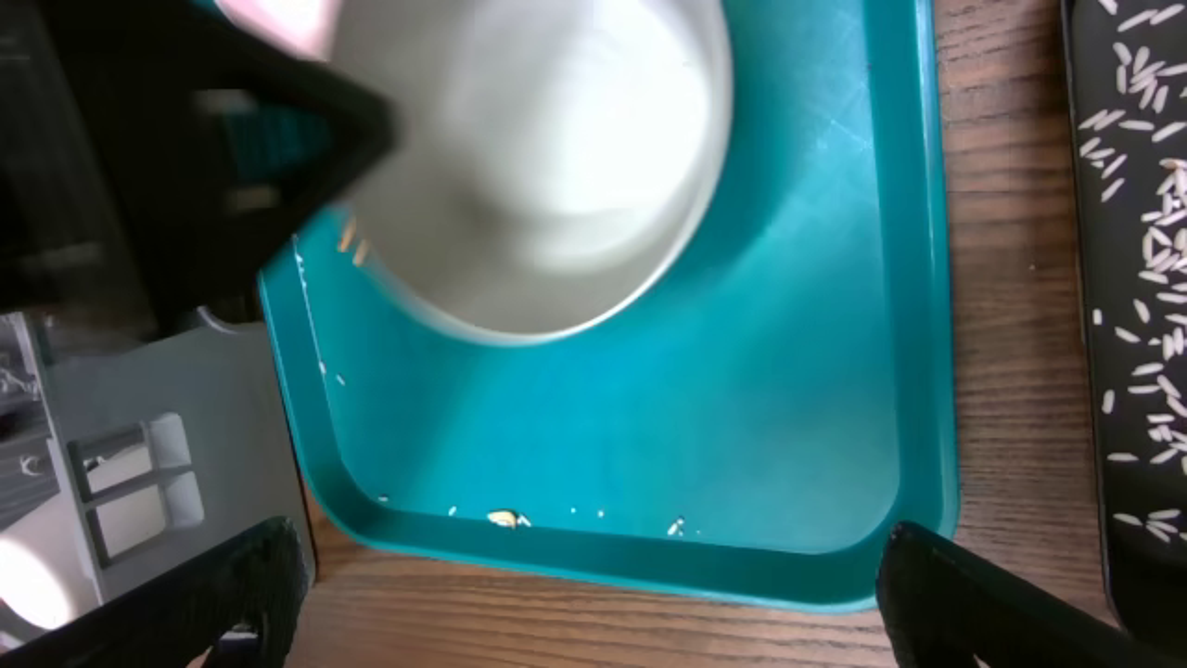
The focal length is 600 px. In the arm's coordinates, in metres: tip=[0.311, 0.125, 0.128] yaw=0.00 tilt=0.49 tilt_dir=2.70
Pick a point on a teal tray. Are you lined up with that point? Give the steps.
Teal tray: at (739, 411)
Spot straight below the gripper: (754, 354)
Error right in the picture ≈ -0.004 m
Error up in the picture ≈ -0.021 m
Picture right, in the arm's axes = (cos(yaw), sin(yaw)) = (cos(0.00), sin(0.00)) = (1.000, 0.000)
Picture up, in the arm's axes = (-sin(yaw), cos(yaw)) = (0.000, 1.000)
Move = error right × picture right + error up × picture up = -0.004 × (1.000, 0.000) + (-0.021) × (0.000, 1.000) = (-0.004, -0.021) m
Target = tip + move = (0.311, 0.125) + (-0.004, -0.021) = (0.307, 0.104) m
Distance to move = √((-0.004)² + (-0.021)²) = 0.021 m
Lined up (within 0.02 m)? 0.021 ≥ 0.02, so no
